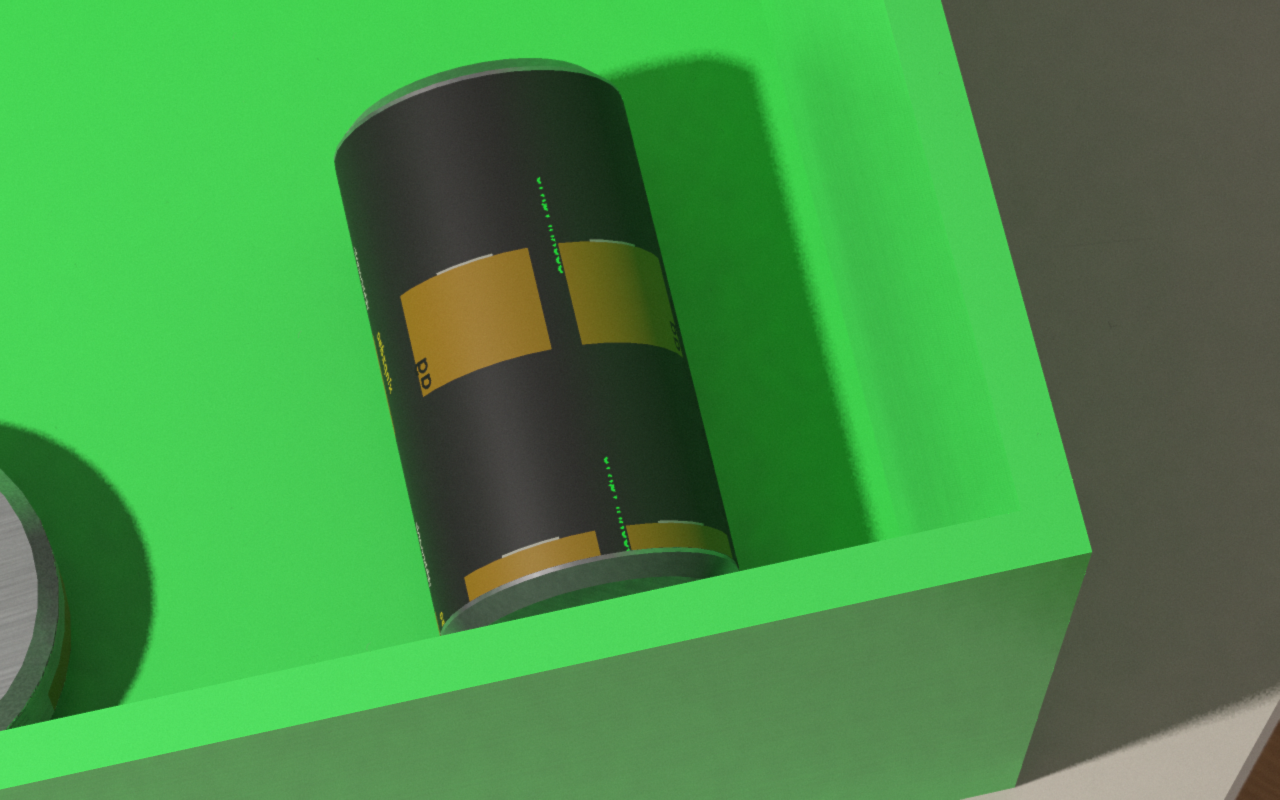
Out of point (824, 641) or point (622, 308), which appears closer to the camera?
point (824, 641)

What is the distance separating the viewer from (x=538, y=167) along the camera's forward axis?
3.344 feet

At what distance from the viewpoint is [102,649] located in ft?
3.443

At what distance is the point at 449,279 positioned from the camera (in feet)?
3.324

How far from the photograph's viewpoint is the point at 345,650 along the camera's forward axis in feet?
3.445

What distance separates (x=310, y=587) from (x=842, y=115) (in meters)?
0.162

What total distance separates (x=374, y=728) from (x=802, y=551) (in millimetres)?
196

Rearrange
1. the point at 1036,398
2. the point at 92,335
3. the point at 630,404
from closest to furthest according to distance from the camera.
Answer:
the point at 1036,398, the point at 630,404, the point at 92,335

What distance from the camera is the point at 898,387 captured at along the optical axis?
3.326 feet

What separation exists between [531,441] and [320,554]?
3.19 inches

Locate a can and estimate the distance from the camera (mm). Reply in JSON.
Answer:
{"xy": [528, 343], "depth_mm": 1004}

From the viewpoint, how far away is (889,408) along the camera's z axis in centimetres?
103.4

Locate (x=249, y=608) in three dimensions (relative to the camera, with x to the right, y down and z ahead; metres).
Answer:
(-0.087, 0.046, 1.053)

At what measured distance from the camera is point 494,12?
1102 millimetres

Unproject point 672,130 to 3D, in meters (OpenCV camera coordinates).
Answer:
(0.008, -0.062, 1.093)

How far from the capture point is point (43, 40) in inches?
43.26

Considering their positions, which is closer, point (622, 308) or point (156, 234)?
point (622, 308)

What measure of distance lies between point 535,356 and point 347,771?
129 millimetres
